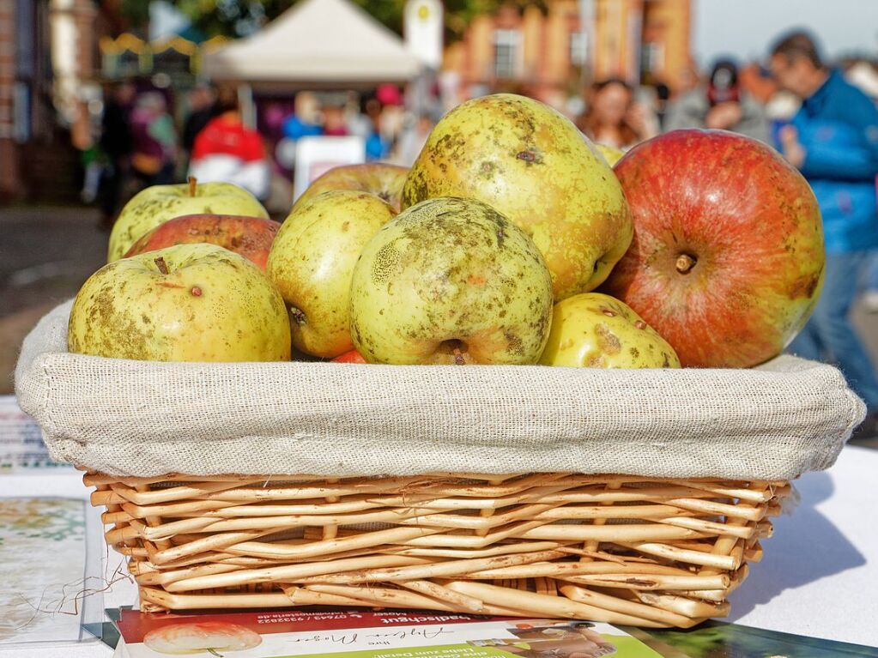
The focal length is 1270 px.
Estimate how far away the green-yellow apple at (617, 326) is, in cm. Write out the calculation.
Opposite edges: (540, 358), (680, 363)
Actual span ≈ 5.6 cm
Apparent span = √((680 − 540)² + (363 − 358)²) = 140 px
Depth = focal length × actual span ÷ apparent span = 1270 × 5.6 ÷ 140 = 50.8 cm
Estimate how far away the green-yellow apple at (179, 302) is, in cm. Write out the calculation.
Opposite edges: (67, 323), (289, 321)
Actual span ≈ 8.1 cm
Apparent span = √((289 − 67)² + (323 − 321)²) = 222 px
Depth = focal length × actual span ÷ apparent span = 1270 × 8.1 ÷ 222 = 46.3 cm
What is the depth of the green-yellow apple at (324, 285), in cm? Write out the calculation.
Opposite edges: (360, 191), (309, 356)
Actual span ≈ 7.2 cm
Apparent span = √((360 − 309)² + (356 − 191)²) = 173 px
Depth = focal length × actual span ÷ apparent span = 1270 × 7.2 ÷ 173 = 52.9 cm
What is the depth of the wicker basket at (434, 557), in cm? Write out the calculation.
Opposite edges: (105, 535), (763, 553)
Actual span ≈ 22.6 cm
Apparent span = √((763 − 105)² + (553 − 535)²) = 658 px
Depth = focal length × actual span ÷ apparent span = 1270 × 22.6 ÷ 658 = 43.6 cm
